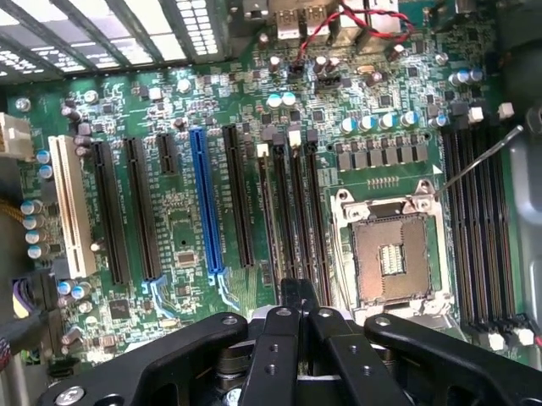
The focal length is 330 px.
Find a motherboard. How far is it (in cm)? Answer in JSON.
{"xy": [185, 188], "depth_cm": 21.5}
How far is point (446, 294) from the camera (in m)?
0.226
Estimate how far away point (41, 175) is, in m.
0.201
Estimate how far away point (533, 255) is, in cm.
21.9
